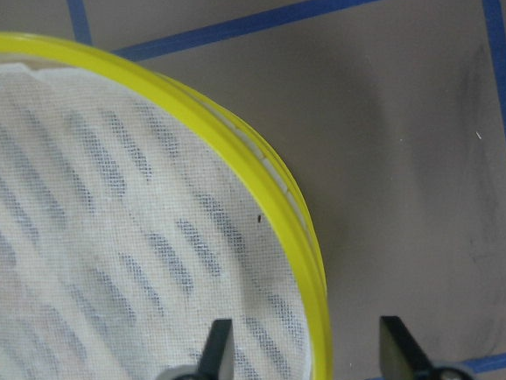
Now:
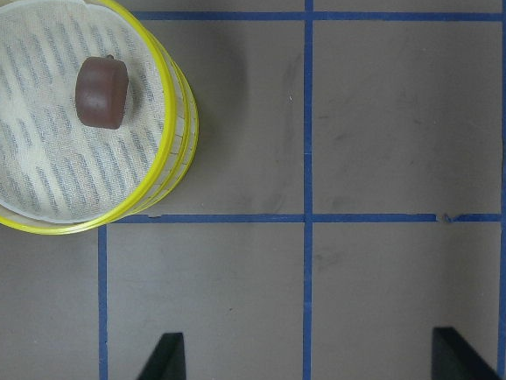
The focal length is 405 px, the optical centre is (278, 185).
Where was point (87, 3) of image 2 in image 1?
[33, 68]
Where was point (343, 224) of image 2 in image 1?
out of view
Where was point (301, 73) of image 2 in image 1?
[491, 83]
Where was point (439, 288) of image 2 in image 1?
out of view
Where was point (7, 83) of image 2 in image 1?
out of view
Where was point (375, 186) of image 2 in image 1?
out of view
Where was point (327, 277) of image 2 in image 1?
out of view
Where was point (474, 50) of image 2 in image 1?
out of view
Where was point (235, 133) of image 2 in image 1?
[383, 225]
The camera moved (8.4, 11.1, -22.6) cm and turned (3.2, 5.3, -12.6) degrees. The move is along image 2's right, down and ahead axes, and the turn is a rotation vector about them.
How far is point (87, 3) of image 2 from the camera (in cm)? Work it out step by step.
Match in image 1: (33, 68)
Lens distortion: small
With the camera's turn undone = (33, 68) rotated by (-3.2, -5.3, 12.6) degrees = (15, 29)
Disparity in x = 15 - 87 = -72 px
Pixels from centre = 15 - 278 = -263 px
Depth = (focal length · move right - pixels from centre · move ahead) / disparity = (405 · 8.4 - (-263) · (-22.6)) / (-72) = (3402 - 5943.8) / (-72) = -2541.8 / (-72) = 35.3 cm
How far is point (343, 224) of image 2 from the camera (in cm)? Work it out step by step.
Match in image 1: out of view, so can't triangulate
Estimated depth ≈ 48.3 cm
